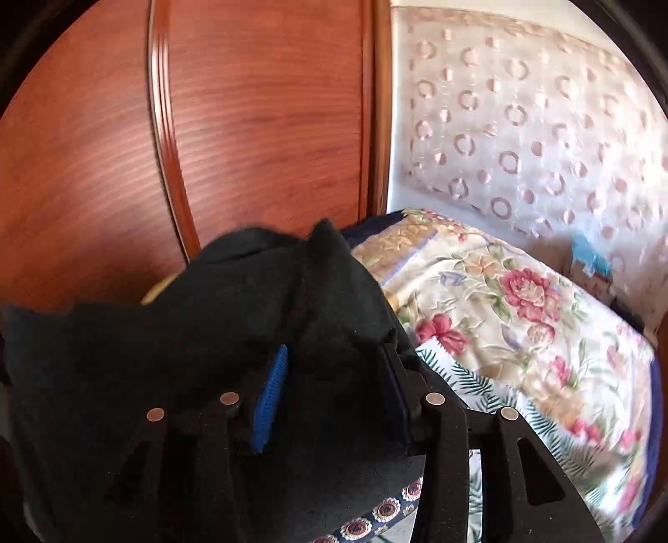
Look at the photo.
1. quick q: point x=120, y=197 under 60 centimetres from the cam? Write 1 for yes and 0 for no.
1
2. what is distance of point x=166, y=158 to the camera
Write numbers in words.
forty centimetres
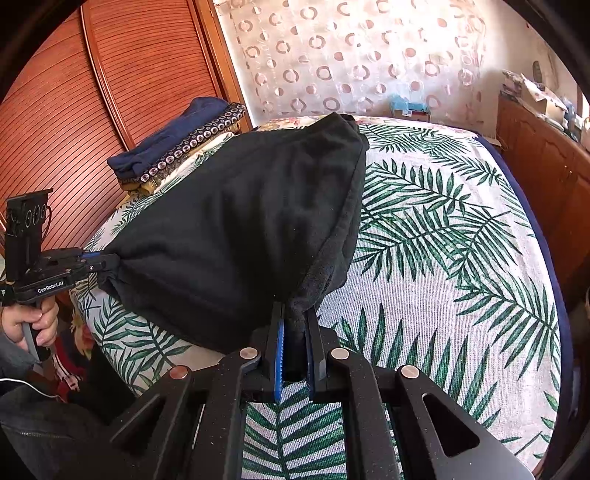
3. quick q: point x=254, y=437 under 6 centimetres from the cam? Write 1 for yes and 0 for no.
0
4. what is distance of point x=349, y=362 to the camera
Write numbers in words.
seven centimetres
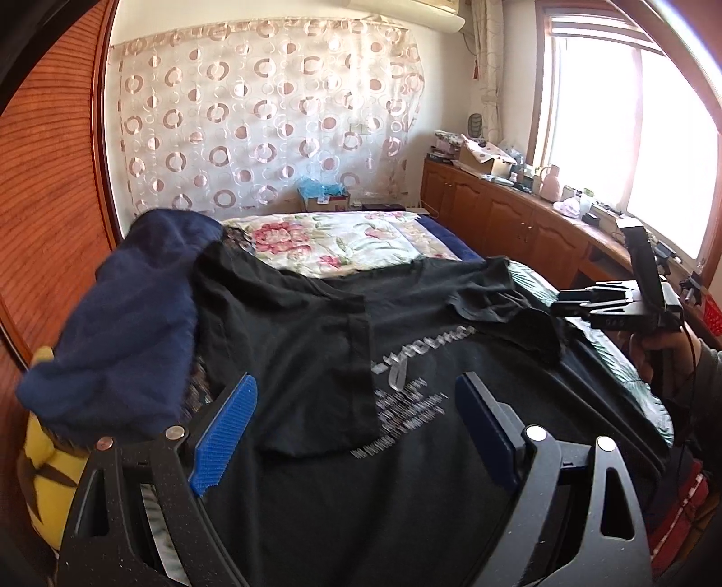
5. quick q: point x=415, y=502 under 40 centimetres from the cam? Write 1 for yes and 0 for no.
1
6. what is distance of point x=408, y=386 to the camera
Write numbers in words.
twenty-five centimetres
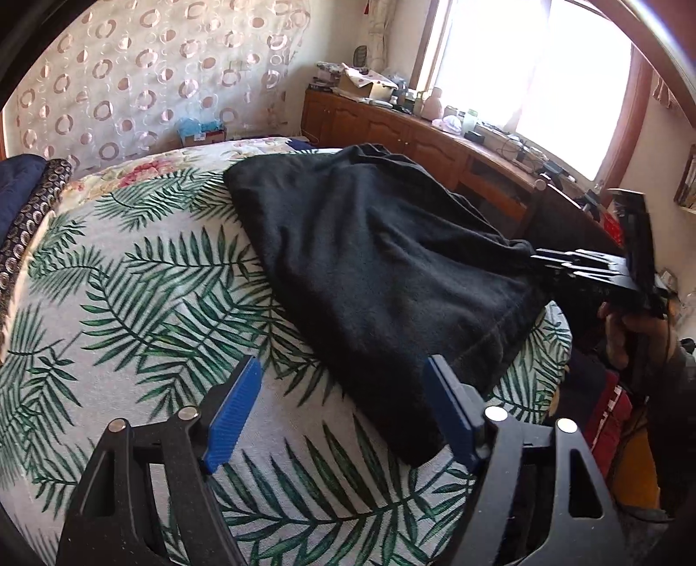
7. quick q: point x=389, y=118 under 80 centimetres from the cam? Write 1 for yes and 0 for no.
0
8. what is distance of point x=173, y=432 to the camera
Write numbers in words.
six centimetres
